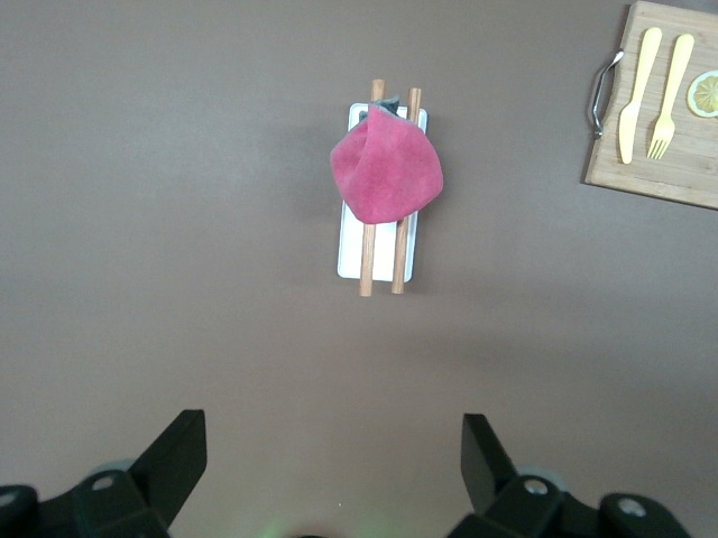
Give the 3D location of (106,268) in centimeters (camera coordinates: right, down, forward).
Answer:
(-37.2, -0.8, 62.7)

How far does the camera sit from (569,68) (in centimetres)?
58.8

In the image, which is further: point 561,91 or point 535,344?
point 535,344

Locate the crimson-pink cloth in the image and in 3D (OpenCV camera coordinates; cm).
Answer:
(387,168), at (2.6, -11.0, 45.3)

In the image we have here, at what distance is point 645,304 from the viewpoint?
63.3 centimetres

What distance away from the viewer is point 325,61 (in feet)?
1.927

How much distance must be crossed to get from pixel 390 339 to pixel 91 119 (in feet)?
1.714

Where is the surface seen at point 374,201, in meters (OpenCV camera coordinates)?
(0.012, -0.078, 0.467)

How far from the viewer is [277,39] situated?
0.583 metres

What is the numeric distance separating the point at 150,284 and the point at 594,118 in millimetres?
670

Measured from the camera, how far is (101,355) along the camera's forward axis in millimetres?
646

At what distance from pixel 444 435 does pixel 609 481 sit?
0.889 ft

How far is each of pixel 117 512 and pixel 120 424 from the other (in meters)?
0.674

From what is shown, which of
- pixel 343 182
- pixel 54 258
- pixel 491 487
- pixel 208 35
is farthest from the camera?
pixel 54 258

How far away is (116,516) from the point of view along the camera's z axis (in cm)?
9.3

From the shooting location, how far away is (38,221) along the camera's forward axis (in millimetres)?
617

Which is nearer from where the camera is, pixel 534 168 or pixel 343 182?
pixel 343 182

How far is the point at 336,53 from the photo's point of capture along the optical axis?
0.586m
